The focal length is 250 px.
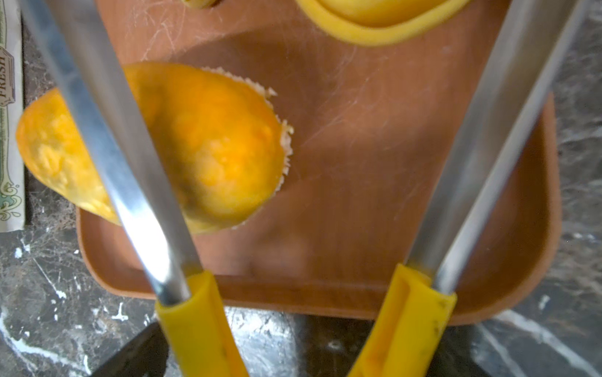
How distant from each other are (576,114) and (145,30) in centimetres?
20.3

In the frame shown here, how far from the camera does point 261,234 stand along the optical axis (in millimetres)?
120

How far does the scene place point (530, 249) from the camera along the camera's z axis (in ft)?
0.29

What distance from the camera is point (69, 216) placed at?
0.534 feet

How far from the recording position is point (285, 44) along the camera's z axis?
4.58 inches

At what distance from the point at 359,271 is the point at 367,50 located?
0.09m

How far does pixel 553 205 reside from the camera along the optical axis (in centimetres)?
8.5

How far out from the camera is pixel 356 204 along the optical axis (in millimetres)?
108

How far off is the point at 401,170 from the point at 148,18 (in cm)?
15.9

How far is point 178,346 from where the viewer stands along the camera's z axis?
6.3cm

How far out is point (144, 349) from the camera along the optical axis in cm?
7.6

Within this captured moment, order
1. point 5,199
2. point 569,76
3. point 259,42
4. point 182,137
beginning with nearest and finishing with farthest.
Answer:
point 182,137, point 569,76, point 259,42, point 5,199

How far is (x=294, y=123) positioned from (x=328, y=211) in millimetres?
41

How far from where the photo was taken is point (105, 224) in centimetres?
14.6

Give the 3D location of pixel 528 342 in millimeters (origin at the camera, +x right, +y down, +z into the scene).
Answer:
(84, 53, 94)

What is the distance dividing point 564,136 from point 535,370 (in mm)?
80

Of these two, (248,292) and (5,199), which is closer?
(248,292)

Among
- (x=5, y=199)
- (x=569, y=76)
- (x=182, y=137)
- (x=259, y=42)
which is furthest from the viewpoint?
(x=5, y=199)

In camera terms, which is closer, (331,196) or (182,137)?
(182,137)

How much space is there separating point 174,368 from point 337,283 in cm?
11.0

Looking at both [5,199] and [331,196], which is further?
[5,199]

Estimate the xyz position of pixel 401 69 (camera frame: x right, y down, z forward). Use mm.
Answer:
(41, -45, 104)

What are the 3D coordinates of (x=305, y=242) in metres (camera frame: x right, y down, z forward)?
(0.002, 0.024, 0.114)
